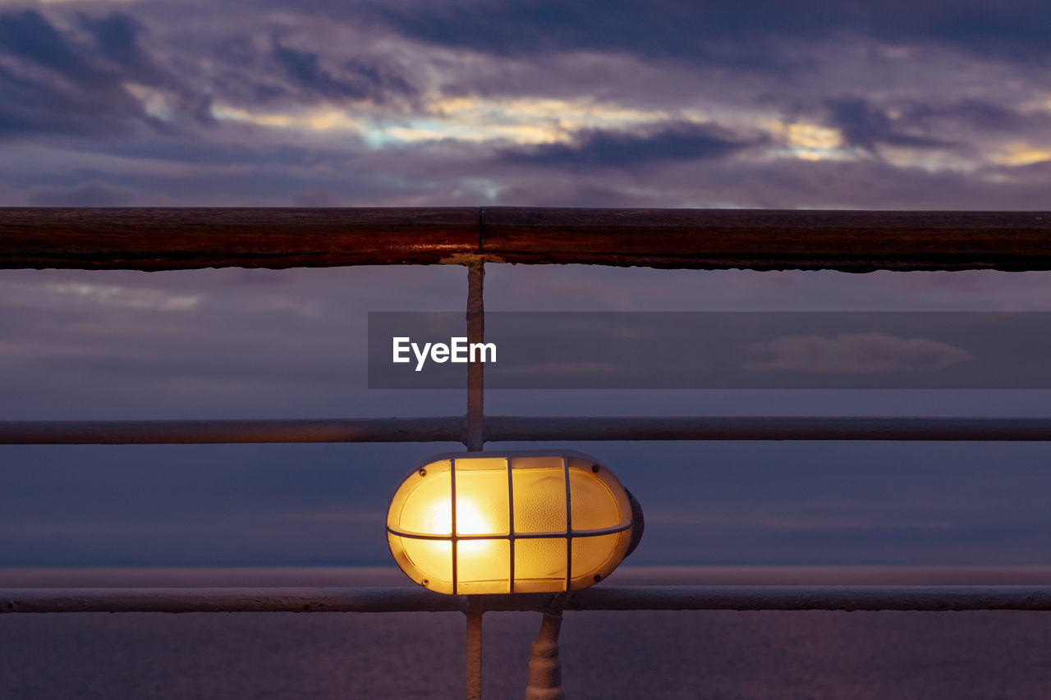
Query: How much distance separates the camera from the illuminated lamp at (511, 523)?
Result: 1.31 metres
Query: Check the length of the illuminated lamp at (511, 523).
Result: 0.26 metres
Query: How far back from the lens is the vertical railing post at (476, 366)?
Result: 1.52 metres
